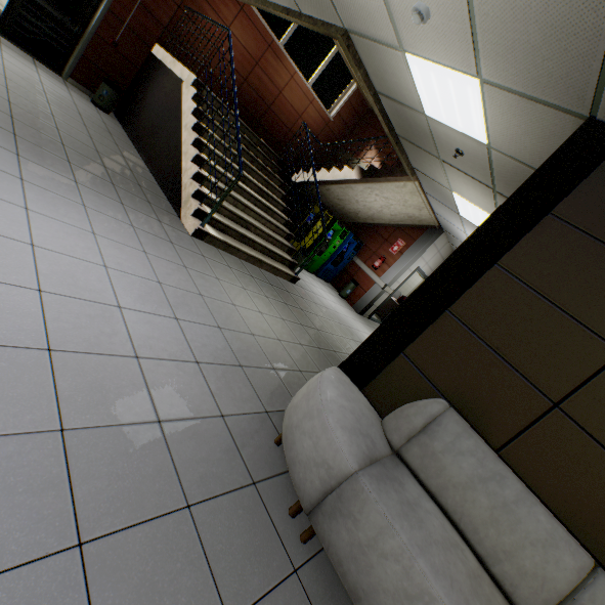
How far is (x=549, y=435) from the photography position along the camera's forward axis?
2.12m

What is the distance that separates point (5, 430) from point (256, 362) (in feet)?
6.68

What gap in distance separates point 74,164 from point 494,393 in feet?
16.0

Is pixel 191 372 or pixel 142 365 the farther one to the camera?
pixel 191 372

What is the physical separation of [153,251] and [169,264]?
0.72 feet

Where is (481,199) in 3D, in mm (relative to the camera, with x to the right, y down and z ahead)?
(2830, -1631, 5102)

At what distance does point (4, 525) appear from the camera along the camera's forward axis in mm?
1169

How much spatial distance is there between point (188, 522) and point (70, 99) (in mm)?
7169

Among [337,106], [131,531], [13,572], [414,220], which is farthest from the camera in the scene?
[337,106]

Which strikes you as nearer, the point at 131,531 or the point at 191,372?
the point at 131,531

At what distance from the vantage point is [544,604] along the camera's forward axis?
1783 mm

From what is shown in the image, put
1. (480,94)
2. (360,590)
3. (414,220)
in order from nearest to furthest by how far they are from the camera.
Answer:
(360,590), (480,94), (414,220)

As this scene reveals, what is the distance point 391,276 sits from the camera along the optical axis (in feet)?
30.4

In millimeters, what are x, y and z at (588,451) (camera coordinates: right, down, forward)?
(1756, 917, 2007)

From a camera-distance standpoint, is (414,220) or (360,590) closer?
(360,590)

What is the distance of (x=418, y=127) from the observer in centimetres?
468

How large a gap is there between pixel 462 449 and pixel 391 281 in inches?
293

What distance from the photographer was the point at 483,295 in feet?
8.22

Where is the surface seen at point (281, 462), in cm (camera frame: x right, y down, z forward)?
(-15, 116, 241)

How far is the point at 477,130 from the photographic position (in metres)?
3.59

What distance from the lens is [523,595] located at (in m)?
1.83

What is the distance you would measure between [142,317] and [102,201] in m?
1.90

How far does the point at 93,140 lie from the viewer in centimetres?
496
